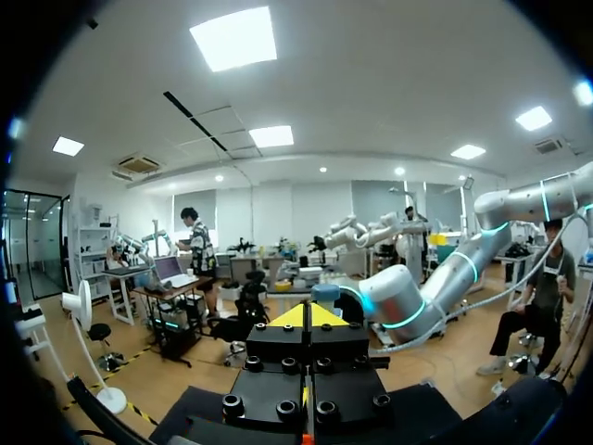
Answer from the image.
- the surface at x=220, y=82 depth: 131.9cm
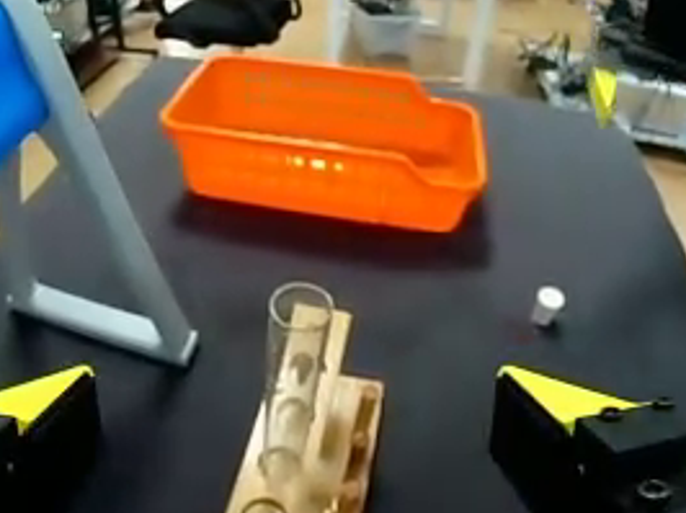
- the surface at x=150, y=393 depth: 36.8cm
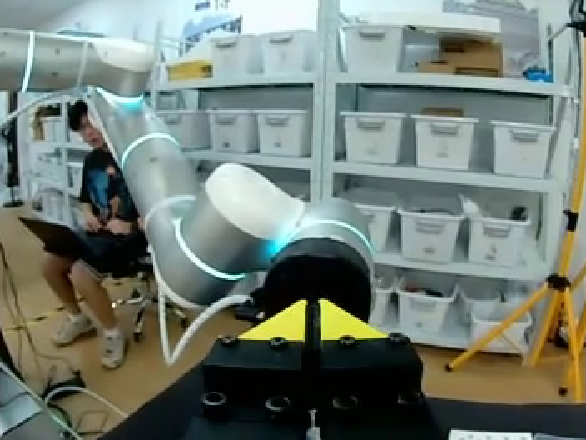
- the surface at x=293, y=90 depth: 203.8cm
